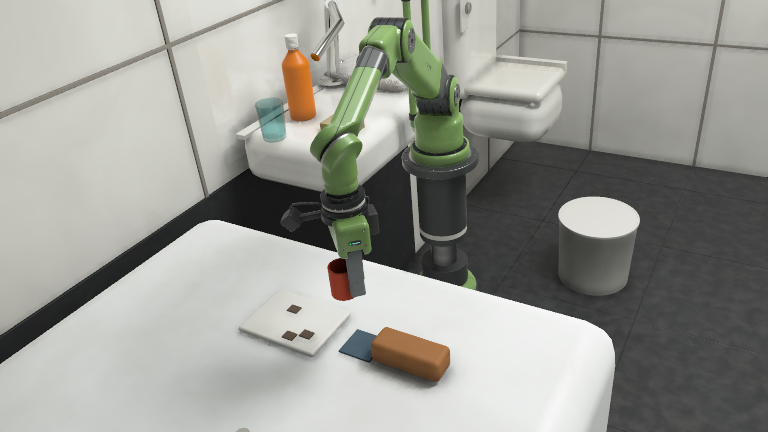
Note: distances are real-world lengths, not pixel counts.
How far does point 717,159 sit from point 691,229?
1.907 ft

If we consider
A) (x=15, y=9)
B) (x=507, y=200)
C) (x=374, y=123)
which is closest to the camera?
(x=15, y=9)

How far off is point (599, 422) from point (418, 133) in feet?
2.218

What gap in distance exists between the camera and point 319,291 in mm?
1232

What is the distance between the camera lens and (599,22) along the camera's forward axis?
3120 millimetres

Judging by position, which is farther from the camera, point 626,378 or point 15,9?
point 626,378

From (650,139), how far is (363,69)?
2680 millimetres

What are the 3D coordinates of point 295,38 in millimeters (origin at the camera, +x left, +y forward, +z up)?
(210, 1579, 422)

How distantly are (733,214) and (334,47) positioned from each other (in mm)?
1985

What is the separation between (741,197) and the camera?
9.697 feet

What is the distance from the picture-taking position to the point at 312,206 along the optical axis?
2049 mm

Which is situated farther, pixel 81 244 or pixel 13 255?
pixel 81 244

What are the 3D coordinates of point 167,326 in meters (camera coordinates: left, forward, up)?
(0.385, 1.182, -0.197)

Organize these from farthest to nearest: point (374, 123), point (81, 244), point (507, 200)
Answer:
1. point (507, 200)
2. point (374, 123)
3. point (81, 244)

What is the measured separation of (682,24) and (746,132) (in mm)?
579

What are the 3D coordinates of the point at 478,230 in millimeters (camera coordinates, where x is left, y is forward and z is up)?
(-413, 2905, -63)

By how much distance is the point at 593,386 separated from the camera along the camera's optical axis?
1.014m

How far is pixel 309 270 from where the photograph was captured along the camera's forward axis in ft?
4.237

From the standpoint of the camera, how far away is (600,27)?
122.93 inches

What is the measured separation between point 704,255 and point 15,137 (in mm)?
2414

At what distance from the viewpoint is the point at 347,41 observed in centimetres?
204.3

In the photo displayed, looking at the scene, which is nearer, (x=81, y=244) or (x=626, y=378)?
(x=81, y=244)

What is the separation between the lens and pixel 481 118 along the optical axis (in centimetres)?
271.0
